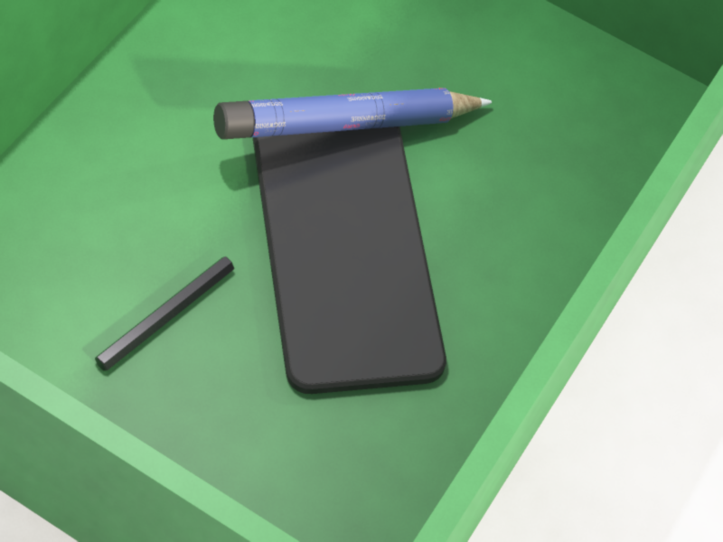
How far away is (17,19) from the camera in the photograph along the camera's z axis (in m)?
0.685

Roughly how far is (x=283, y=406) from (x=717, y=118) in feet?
0.760

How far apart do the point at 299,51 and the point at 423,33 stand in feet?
0.224

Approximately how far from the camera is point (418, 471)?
0.676 m

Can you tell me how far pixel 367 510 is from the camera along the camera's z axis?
66.4 cm

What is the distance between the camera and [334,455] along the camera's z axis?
67.6 centimetres

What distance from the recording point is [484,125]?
0.781m

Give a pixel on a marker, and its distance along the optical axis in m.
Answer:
(340, 112), 0.736 m

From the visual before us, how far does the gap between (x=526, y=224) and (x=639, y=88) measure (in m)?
0.113

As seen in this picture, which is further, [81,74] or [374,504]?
[81,74]

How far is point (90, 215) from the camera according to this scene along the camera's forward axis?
728mm

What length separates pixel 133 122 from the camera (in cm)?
75.9

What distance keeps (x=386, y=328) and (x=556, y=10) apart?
0.230 metres

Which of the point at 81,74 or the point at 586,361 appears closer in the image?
the point at 586,361

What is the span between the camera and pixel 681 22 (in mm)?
787

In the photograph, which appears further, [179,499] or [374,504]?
[374,504]

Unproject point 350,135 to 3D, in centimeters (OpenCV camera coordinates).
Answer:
(-0.6, -6.8, 75.9)

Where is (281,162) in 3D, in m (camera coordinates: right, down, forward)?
(-0.039, -0.054, 0.746)
